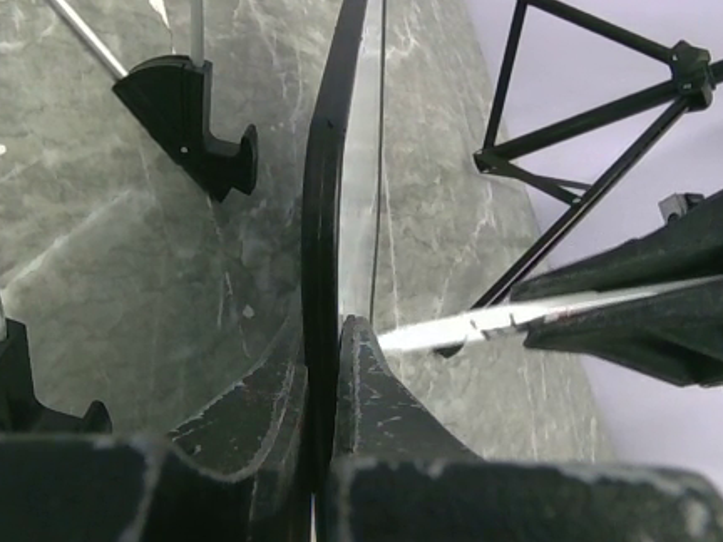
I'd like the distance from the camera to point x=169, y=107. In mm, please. 282 millimetres
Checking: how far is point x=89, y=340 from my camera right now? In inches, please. 9.2 inches
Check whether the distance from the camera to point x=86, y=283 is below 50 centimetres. Yep
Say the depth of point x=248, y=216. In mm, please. 335 millimetres
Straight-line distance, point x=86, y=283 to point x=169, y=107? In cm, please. 8.8 centimetres
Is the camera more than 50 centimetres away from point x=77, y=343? Nope
